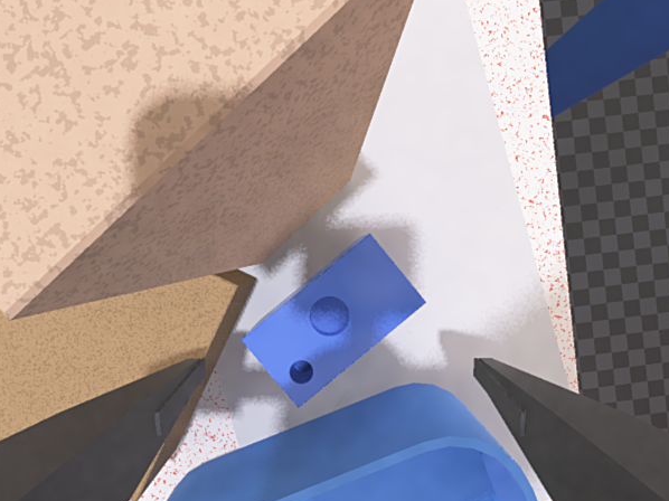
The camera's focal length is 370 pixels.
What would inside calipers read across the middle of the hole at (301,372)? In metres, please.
0.012 meters
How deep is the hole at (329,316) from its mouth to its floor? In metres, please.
0.008 meters
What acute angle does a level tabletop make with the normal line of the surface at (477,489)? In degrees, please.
90 deg
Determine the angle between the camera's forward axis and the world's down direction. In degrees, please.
1 deg
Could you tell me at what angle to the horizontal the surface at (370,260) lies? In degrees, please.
0 deg
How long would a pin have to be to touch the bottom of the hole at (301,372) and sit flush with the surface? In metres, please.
0.018 meters
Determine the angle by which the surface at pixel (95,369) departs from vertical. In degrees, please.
90 deg
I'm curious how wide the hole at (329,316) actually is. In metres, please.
0.019 meters
